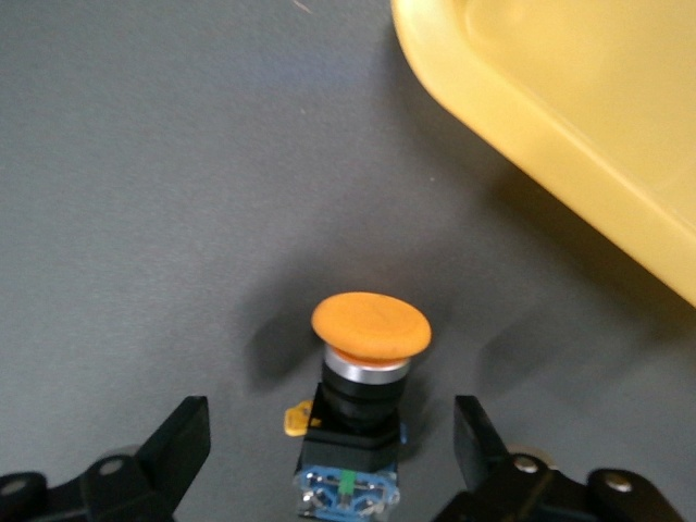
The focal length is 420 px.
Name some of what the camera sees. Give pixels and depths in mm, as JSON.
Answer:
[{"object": "orange-yellow button", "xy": [359, 408], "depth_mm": 136}]

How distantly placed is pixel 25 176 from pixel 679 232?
0.210 metres

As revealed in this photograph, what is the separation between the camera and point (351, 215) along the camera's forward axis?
0.489 ft

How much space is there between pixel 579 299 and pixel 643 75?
7.7 centimetres

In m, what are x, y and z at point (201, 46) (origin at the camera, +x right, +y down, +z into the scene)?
(-0.049, -0.071, 0.137)

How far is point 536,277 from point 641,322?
4.4 centimetres

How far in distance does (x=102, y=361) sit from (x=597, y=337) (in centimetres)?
19.2

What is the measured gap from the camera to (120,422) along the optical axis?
17.2 centimetres

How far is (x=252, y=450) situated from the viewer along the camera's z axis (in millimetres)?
174

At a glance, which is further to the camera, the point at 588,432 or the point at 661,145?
the point at 588,432

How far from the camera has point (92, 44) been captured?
138 mm

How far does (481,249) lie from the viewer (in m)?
0.150

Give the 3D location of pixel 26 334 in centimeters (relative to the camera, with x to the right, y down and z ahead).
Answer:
(-12.8, 2.8, 16.4)

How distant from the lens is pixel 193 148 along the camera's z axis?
0.145 meters

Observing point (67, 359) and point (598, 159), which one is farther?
point (67, 359)

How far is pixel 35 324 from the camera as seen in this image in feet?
0.534

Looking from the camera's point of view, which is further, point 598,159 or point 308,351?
point 308,351

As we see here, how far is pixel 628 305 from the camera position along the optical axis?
6.04 inches
